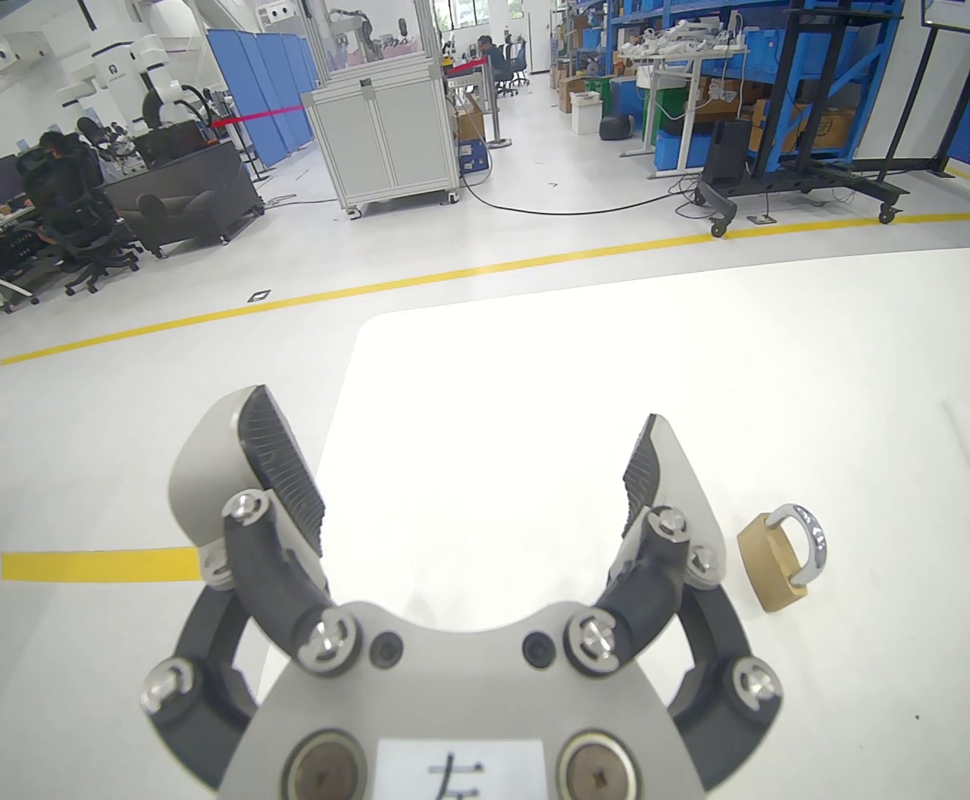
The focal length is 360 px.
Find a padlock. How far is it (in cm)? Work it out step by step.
Location: (779, 556)
Opposite edges: (765, 514), (806, 596)
Apparent size = √((806 - 765)² + (596 - 514)²) = 92 px
Real size ≈ 4.5 cm
Distance = focal length × real size / apparent size = 360 × 4.5 / 92 = 17.6 cm
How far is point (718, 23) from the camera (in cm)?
245.7
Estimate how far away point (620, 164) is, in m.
3.015
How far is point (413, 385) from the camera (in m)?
0.379
